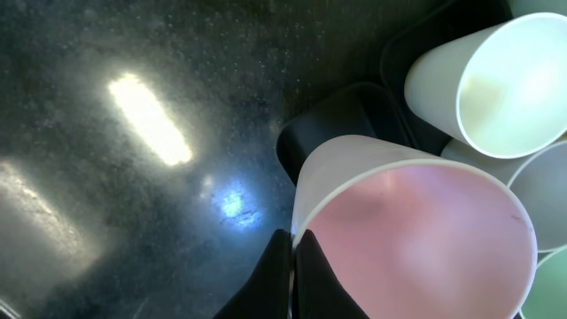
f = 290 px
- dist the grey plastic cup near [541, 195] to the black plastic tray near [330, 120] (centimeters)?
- approximately 16.7 centimeters
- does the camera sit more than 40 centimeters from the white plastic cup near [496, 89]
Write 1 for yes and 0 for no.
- 0
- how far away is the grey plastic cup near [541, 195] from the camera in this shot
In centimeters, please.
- approximately 21.2 centimeters
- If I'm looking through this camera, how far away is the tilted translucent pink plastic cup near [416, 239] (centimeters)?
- approximately 14.7 centimeters
